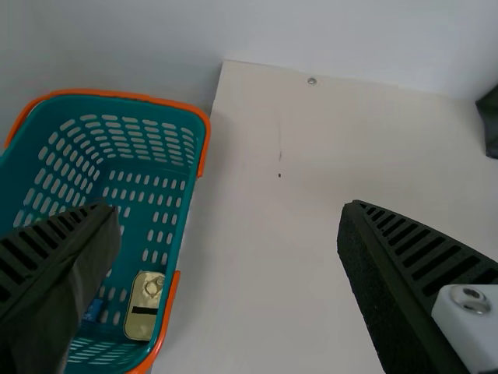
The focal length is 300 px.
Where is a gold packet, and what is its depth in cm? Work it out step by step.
Position in the image: (146, 305)
Opposite edges: (136, 339), (150, 272)
Size in pixels = sqrt((150 - 136)**2 + (339 - 272)**2) = 68 px
True size ~ 9.9 cm
Distance from the camera = focal length * true size / size in pixels = 300 * 9.9 / 68 = 43.7 cm
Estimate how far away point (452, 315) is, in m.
0.060
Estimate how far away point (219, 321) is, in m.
0.392
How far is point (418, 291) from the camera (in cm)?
7.1
